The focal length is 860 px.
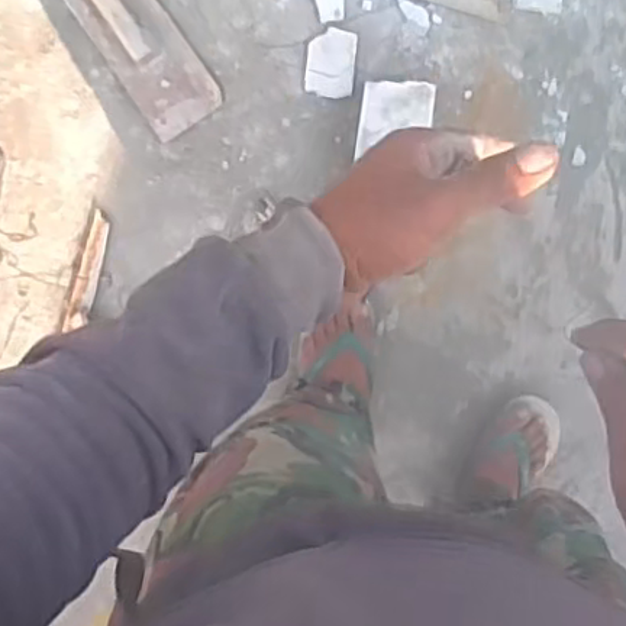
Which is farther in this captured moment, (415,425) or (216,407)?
(415,425)

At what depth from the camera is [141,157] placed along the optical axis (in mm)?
1390

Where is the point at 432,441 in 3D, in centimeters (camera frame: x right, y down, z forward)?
(19.2, 20.1, 137.8)

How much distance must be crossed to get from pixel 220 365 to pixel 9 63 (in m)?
1.118

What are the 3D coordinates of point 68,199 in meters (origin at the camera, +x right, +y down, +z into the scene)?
(-0.380, -0.183, 1.401)

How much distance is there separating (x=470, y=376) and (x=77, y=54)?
0.802 metres

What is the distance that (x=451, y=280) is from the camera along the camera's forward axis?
1.381 m

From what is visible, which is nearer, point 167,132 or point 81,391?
point 81,391

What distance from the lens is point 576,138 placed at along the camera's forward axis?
4.390 feet

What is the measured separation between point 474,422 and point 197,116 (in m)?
0.658

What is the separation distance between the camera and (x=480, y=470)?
1341 millimetres

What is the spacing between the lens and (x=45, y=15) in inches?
53.92

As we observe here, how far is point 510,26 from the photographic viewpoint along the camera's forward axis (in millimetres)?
1320

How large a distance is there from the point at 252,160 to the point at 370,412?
1.446 feet

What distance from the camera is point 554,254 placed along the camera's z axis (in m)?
1.366

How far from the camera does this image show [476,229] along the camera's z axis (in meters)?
1.365

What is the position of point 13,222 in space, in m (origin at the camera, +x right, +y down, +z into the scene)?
(-0.462, -0.146, 1.404)

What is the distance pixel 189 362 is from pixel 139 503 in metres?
0.072

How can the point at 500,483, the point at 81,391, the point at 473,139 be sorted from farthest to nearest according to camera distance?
the point at 500,483 > the point at 473,139 > the point at 81,391

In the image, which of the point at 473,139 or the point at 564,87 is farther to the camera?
the point at 564,87

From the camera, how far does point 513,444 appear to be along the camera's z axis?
4.364 ft

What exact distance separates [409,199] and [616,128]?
102.1 cm

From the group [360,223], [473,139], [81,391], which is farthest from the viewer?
[473,139]
